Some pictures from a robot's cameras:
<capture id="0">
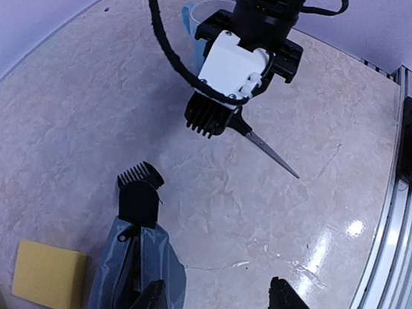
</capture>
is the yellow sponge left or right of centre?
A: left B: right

A

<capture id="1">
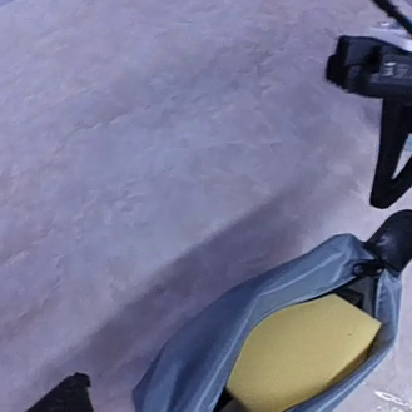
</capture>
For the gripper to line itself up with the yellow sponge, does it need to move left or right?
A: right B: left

A

